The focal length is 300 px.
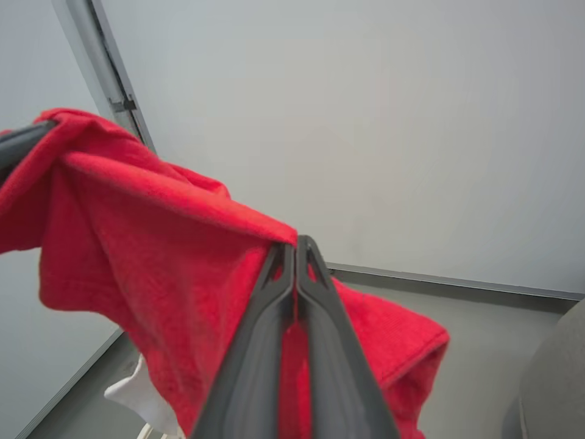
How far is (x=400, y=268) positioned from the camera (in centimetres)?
66.1

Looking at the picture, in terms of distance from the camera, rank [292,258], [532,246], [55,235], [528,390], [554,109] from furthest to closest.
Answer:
[532,246], [554,109], [528,390], [55,235], [292,258]

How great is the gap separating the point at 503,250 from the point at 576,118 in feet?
0.818

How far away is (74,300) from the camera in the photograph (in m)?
0.145

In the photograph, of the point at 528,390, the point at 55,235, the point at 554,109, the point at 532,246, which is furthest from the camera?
the point at 532,246

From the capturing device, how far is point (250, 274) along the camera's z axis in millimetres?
104

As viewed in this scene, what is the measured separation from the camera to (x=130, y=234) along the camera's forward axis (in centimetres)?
13.0

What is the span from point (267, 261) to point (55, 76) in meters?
0.615

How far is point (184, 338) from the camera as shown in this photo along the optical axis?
0.454 ft

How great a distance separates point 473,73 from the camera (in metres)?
0.433

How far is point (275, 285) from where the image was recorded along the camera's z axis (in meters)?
0.084

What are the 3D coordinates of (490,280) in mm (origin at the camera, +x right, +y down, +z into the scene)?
(400, 122, 605)

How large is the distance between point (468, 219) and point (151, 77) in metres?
0.682

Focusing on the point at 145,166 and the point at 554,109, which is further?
the point at 554,109

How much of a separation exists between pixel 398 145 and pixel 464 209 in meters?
0.170

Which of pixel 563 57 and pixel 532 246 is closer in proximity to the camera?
pixel 563 57

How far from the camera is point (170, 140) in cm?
67.6

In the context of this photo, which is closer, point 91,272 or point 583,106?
point 91,272

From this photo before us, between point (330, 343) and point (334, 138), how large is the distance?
522 millimetres

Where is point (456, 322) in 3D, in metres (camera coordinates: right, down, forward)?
(0.345, 0.218, 0.631)

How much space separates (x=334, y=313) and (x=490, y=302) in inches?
29.30

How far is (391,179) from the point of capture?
560 mm

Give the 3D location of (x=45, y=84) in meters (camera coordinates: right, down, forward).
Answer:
(-0.415, -0.227, 0.474)
